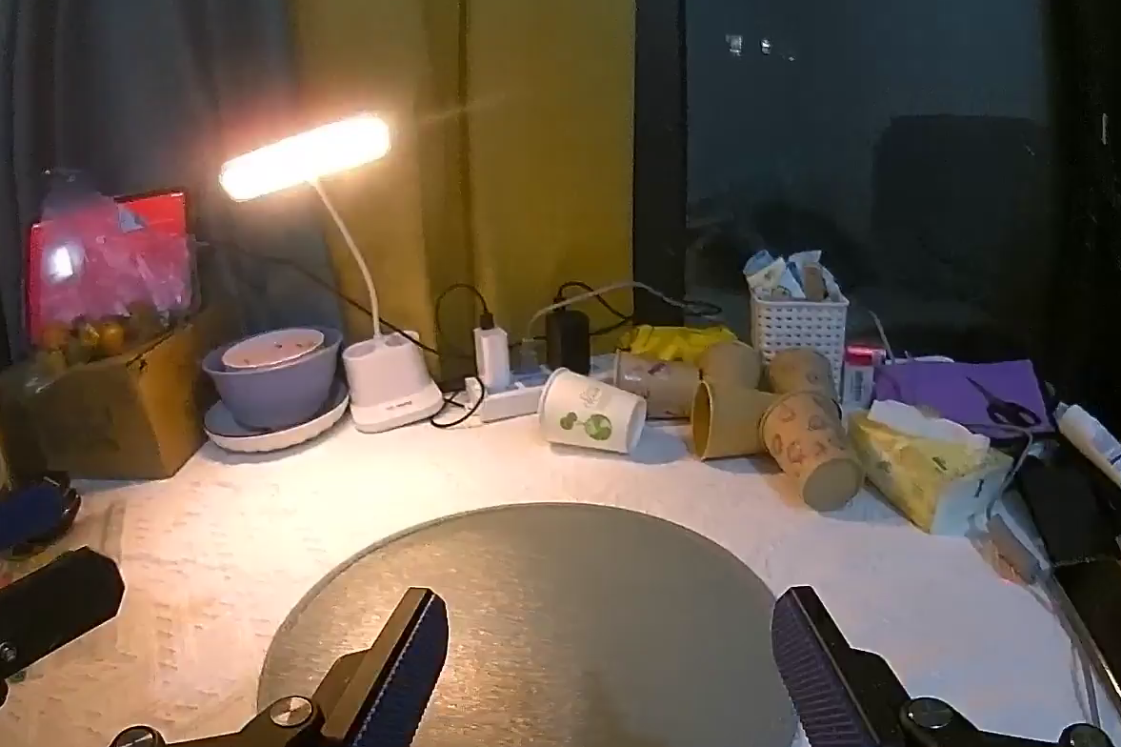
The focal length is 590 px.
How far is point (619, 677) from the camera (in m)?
0.301
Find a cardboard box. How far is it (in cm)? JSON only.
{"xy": [128, 415], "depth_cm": 43.7}
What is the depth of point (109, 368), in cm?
41.0
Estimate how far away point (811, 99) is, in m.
0.652
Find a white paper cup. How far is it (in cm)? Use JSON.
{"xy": [582, 412], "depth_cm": 51.7}
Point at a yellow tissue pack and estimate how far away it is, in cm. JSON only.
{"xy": [937, 484], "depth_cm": 38.1}
